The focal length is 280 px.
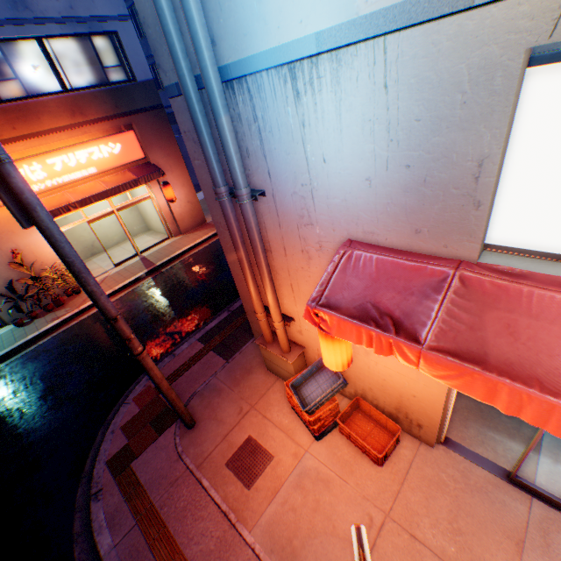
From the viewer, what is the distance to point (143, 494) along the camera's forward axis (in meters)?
5.10

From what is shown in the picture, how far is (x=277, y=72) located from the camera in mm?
2951

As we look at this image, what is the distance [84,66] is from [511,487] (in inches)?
678

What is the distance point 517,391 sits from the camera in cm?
202

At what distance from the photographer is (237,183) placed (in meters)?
3.83

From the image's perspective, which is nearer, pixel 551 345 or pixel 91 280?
pixel 551 345

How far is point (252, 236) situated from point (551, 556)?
5.75 m

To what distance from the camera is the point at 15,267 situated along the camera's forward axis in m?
10.4

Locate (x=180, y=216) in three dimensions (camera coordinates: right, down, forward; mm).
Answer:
(-5244, -3321, 14656)

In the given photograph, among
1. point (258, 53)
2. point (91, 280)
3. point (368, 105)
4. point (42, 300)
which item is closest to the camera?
point (368, 105)

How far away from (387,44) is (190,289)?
391 inches

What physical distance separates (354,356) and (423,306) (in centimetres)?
242

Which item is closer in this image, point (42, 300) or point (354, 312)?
point (354, 312)

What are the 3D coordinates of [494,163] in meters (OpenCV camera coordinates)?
(1.66, -0.91, 2.18)

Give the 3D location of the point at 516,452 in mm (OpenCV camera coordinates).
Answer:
(3800, 2770, 4512)

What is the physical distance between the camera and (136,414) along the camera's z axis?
6.52 metres

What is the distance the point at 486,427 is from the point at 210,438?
16.8ft

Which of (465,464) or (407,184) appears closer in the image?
(407,184)

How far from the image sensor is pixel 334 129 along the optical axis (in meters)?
2.88

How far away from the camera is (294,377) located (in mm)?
5613

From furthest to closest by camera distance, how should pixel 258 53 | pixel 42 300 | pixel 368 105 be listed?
pixel 42 300 → pixel 258 53 → pixel 368 105

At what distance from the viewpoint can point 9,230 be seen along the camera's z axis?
10.3m

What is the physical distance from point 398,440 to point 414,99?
5156 mm
